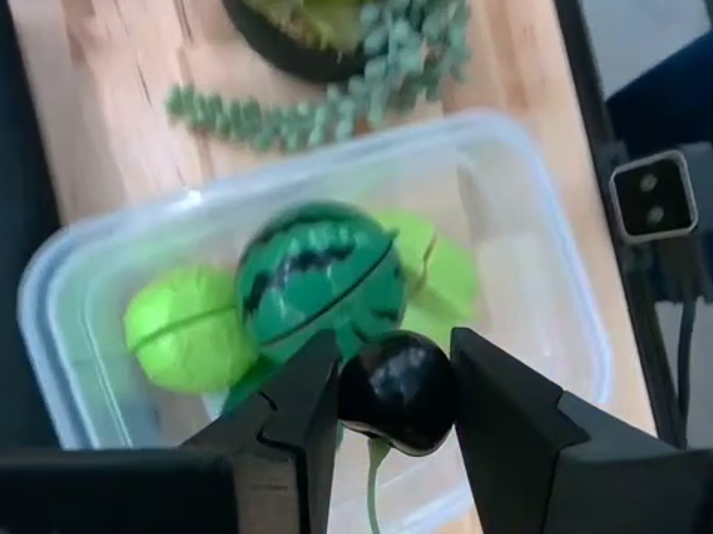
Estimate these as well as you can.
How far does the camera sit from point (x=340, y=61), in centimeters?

19.6

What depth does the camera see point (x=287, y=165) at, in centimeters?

15.1

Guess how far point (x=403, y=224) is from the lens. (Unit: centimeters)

21.0

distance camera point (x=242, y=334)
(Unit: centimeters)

18.2

